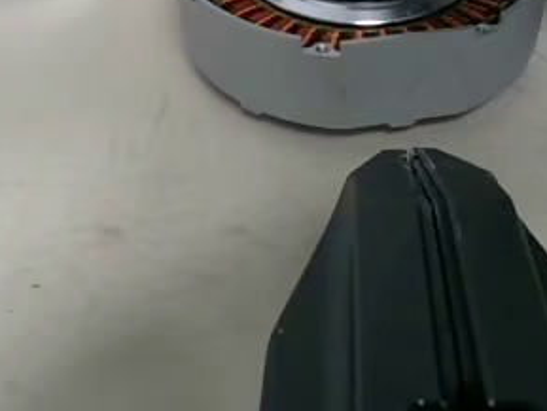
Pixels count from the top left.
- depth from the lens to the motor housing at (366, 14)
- 16 centimeters.
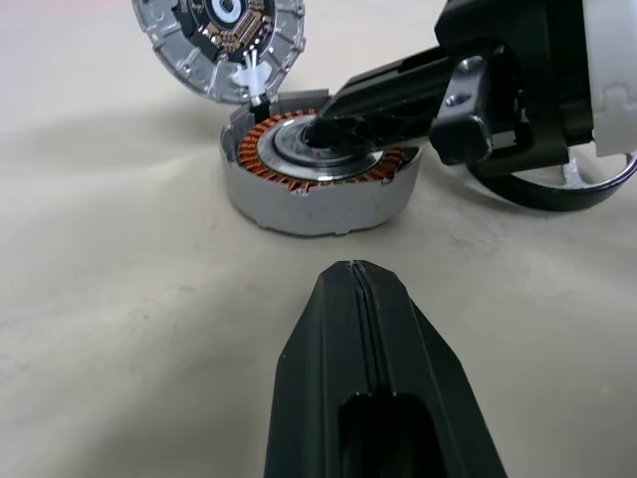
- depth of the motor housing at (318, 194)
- 15 centimeters.
